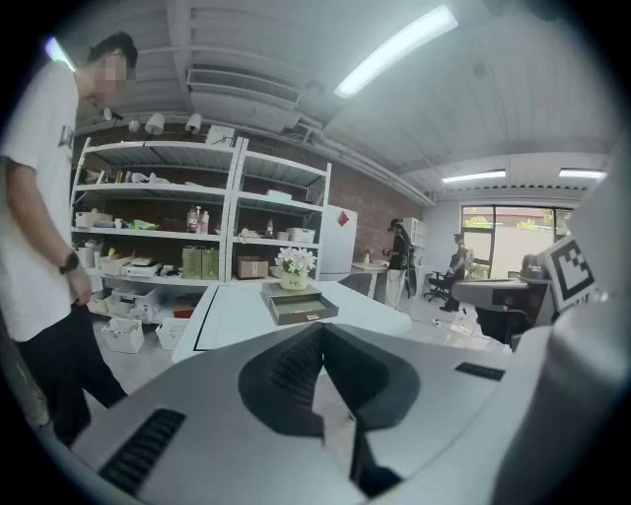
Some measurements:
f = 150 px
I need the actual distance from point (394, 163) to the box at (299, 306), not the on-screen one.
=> 3.46 m
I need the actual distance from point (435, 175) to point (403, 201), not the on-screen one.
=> 1.01 m
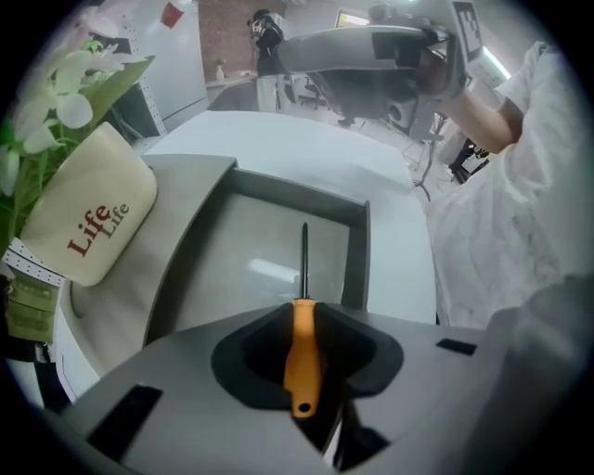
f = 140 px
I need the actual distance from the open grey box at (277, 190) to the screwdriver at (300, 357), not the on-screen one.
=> 0.15 m
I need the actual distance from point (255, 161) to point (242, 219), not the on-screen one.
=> 0.11 m
